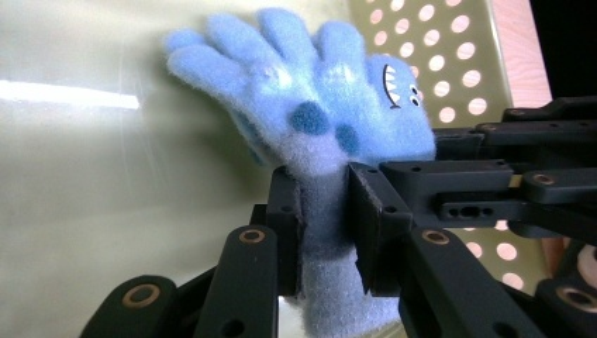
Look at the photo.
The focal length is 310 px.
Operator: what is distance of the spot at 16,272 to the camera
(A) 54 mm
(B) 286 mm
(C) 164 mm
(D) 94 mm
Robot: (D)
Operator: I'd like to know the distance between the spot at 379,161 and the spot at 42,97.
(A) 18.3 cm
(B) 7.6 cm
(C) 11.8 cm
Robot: (C)
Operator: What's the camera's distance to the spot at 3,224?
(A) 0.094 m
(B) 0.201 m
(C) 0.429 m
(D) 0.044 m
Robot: (A)
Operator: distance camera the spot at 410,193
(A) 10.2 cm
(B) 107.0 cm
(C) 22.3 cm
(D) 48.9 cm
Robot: (A)
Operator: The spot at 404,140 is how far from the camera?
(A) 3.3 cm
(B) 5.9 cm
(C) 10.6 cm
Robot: (C)
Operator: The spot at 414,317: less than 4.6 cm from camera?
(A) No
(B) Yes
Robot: (A)
